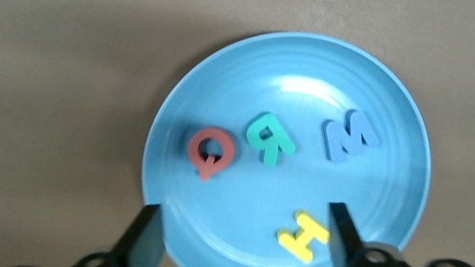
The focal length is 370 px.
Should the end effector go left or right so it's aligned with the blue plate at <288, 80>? right
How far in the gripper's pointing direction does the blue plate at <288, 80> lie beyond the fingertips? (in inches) 3.9
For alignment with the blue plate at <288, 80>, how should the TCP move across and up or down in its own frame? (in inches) 1.0 right; 1.9 up
